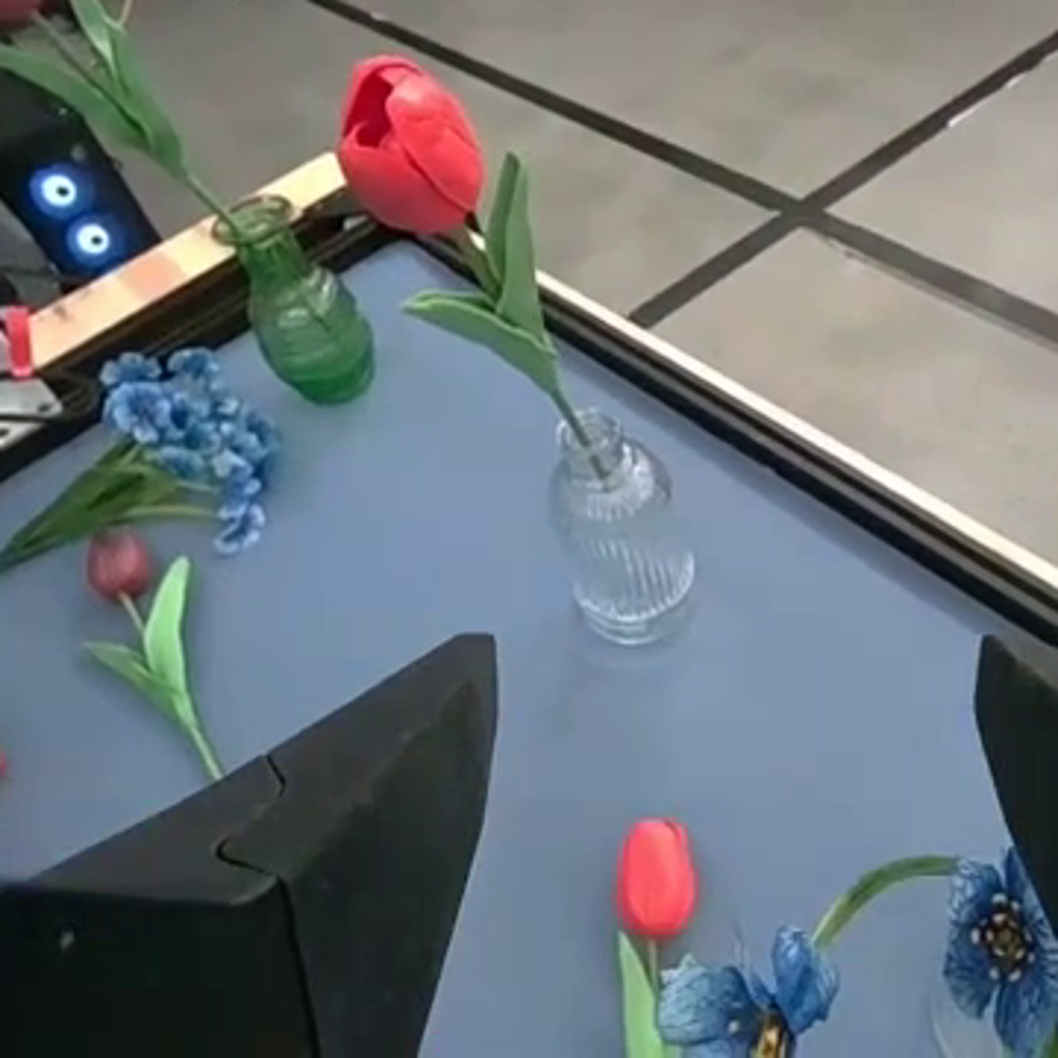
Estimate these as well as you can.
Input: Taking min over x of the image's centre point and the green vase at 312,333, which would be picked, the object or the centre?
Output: The object
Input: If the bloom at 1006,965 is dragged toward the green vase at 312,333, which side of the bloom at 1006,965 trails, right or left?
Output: Right
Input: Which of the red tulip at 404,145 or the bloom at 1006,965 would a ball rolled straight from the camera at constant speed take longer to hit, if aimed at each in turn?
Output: The red tulip
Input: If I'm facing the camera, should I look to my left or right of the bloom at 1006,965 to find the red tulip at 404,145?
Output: Right
